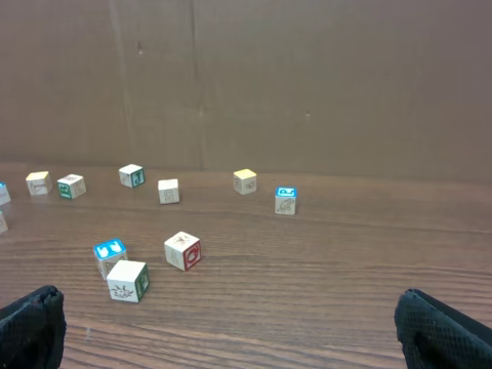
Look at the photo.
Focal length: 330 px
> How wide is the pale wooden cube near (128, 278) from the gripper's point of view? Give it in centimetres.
4.3 cm
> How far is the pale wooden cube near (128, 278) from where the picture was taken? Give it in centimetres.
33.3 cm
